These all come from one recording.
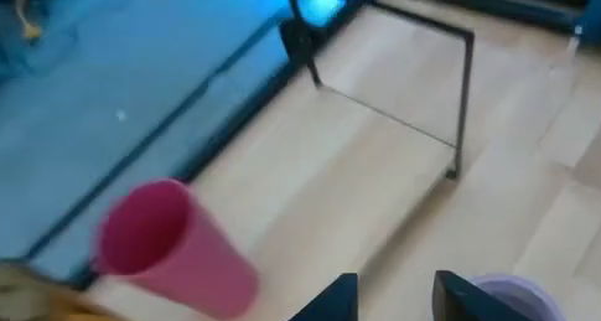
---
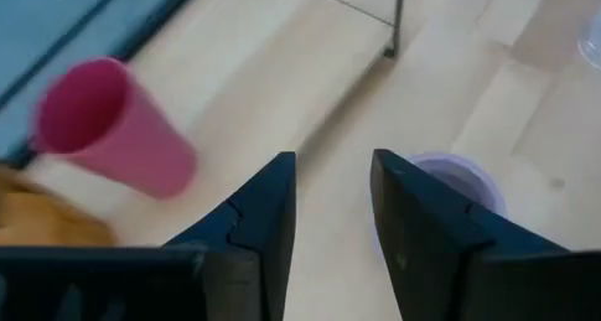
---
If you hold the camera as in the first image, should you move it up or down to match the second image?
down
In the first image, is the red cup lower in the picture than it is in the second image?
yes
